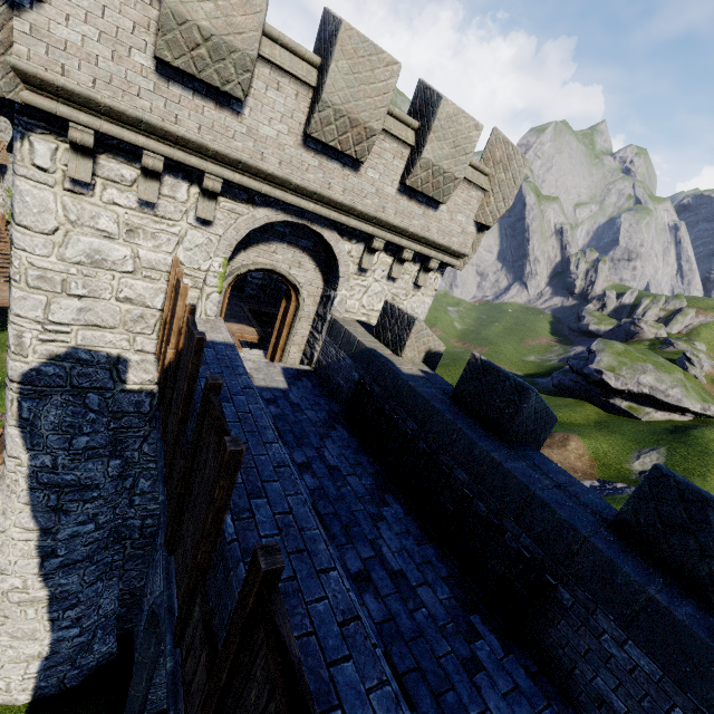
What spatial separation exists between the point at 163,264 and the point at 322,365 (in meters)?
4.38

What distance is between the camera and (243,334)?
12.0 metres

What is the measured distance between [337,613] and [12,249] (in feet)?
26.1

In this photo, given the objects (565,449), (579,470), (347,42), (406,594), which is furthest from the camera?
(565,449)

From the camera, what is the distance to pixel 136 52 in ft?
18.0

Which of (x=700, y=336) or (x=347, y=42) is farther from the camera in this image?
(x=700, y=336)

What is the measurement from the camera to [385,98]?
22.8 feet

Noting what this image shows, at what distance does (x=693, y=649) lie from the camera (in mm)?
3258

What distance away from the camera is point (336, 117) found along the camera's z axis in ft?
22.2

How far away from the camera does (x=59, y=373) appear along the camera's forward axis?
734 cm

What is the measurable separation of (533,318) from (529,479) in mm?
82922

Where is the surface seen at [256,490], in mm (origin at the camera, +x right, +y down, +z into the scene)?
(-1098, 1450, 3883)

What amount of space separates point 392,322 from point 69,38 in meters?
7.02

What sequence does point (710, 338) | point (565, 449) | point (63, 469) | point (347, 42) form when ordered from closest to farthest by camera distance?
point (347, 42) < point (63, 469) < point (565, 449) < point (710, 338)

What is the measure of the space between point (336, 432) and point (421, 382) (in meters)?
2.08

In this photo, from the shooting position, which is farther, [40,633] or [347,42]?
[40,633]

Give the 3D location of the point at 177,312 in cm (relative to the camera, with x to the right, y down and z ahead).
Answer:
(-290, -71, 578)

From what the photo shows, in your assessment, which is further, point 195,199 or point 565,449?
point 565,449

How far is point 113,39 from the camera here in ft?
17.4

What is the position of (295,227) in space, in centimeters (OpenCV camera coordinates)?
(-155, -325, 894)

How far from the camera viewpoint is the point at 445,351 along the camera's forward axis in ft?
214

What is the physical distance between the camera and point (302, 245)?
924 cm

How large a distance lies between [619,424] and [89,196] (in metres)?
44.9
